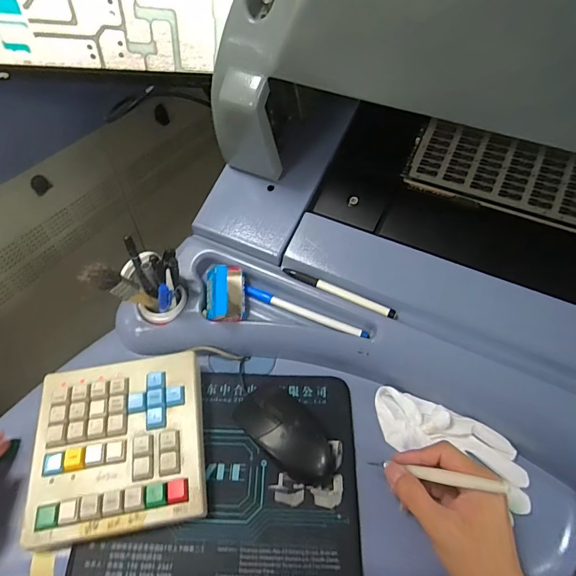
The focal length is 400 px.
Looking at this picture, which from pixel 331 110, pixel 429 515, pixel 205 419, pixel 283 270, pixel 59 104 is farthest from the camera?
pixel 59 104

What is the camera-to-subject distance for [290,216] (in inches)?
18.60

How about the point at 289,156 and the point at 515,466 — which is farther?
the point at 289,156

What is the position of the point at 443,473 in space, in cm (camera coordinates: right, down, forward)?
(13.1, 15.7, 33.5)

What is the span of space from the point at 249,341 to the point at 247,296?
0.174 ft

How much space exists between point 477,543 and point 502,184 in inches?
13.75

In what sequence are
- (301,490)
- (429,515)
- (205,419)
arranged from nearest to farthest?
(429,515) → (301,490) → (205,419)

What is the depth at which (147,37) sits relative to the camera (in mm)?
492

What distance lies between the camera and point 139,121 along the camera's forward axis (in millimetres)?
881

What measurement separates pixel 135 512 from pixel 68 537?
5.8 cm

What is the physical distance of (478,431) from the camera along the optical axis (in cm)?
40.6

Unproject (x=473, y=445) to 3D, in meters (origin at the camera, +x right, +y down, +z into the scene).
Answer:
(0.188, 0.160, 0.403)

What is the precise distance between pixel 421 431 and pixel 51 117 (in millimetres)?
760

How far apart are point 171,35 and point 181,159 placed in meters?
0.546

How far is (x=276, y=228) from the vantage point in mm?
473

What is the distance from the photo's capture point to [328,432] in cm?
41.2

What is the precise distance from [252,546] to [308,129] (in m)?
0.464

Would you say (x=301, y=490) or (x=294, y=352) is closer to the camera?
(x=301, y=490)

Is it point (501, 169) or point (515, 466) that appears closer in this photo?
point (515, 466)

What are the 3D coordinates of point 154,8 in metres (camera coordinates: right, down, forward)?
(-0.158, -0.330, 0.467)

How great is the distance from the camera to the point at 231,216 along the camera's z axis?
49.0 cm

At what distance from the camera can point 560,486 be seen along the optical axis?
1.280ft

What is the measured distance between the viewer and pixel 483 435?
405 mm
